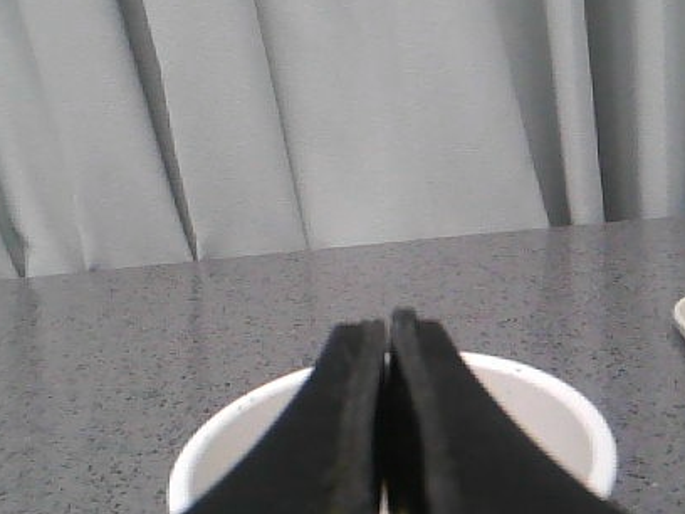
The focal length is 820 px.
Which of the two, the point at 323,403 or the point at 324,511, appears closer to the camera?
the point at 324,511

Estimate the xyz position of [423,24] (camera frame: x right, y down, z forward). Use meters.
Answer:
(0.059, -0.169, 0.587)

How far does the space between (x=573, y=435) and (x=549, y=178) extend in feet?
1.543

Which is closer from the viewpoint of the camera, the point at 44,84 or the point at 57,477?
the point at 57,477

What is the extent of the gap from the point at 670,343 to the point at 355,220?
29.3cm

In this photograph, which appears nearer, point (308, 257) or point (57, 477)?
point (57, 477)

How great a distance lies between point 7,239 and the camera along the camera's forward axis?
2.220ft

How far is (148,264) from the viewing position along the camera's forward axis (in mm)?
666

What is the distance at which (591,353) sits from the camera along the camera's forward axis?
1.362 ft

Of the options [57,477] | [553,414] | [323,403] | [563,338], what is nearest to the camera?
[323,403]

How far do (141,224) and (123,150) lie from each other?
6.0cm

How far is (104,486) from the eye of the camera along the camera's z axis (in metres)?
0.359

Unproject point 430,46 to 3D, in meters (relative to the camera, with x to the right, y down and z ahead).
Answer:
(0.065, -0.154, 0.591)

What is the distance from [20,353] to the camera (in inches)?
20.41

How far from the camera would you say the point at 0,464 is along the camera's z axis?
390 millimetres

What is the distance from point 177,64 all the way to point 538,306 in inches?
12.35

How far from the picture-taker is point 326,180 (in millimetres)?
646

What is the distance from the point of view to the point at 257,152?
0.624m

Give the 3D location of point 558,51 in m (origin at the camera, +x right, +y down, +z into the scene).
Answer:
(0.161, -0.154, 0.599)

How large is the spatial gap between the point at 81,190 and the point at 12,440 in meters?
0.279

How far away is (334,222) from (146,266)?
153 millimetres

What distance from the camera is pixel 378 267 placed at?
588 millimetres

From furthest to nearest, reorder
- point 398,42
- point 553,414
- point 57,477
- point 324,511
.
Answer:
point 398,42, point 57,477, point 553,414, point 324,511
